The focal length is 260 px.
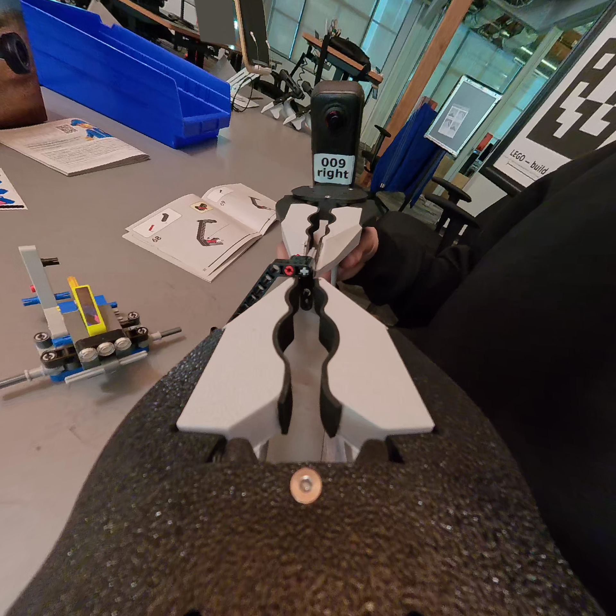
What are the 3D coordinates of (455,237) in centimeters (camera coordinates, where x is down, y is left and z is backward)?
(-28.2, -58.7, -103.1)

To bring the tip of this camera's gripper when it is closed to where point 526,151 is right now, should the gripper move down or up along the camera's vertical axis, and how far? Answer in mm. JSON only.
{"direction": "up", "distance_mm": 303}

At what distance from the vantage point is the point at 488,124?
151.77 inches

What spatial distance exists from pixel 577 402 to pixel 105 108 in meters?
0.707

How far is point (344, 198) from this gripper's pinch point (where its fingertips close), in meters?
0.125

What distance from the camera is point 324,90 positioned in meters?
0.211

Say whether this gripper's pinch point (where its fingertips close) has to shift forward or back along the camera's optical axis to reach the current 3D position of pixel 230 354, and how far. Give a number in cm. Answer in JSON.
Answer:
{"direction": "back", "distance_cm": 6.7}

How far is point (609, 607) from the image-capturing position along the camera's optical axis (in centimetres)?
12.8

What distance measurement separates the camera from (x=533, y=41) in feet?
12.949

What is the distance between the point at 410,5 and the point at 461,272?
276.81 inches

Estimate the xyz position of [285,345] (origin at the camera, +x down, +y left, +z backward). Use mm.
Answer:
(16, 9, -109)

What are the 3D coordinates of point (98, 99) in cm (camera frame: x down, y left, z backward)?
(-34.9, 35.3, -43.4)

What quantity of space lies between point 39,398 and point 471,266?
0.467m

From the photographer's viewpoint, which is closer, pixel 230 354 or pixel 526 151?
pixel 230 354

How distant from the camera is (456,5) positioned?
2.609 metres

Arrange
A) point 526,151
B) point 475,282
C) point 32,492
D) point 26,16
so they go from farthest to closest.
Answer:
point 526,151 → point 26,16 → point 475,282 → point 32,492

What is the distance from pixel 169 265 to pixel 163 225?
61mm

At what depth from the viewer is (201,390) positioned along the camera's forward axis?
7.3 cm

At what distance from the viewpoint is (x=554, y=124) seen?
1.580 feet

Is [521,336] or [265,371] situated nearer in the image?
[265,371]

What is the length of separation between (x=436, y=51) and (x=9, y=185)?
4072 mm

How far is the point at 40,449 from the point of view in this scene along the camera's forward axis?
0.141m

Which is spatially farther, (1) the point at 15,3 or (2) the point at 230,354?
(1) the point at 15,3

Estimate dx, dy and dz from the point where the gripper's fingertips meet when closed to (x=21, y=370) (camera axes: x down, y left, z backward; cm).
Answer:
(5.3, 17.9, -0.9)

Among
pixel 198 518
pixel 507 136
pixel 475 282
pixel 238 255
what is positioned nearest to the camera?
pixel 198 518

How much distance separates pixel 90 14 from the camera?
0.500m

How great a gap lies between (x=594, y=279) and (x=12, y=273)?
42.8 centimetres
